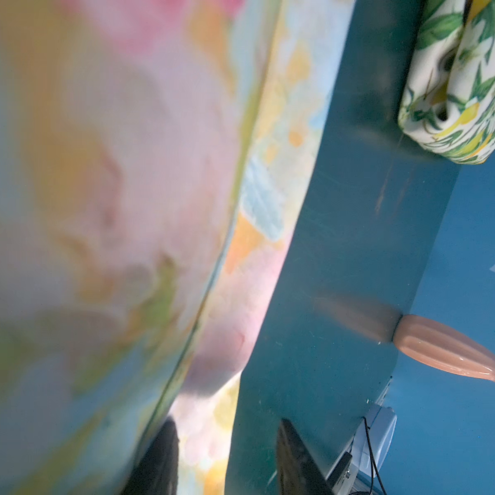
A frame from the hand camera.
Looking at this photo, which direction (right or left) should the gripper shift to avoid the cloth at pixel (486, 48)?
left

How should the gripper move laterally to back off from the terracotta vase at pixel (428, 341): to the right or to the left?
left

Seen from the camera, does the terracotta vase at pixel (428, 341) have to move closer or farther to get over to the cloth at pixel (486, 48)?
closer

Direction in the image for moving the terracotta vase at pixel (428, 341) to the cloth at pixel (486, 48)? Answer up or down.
up

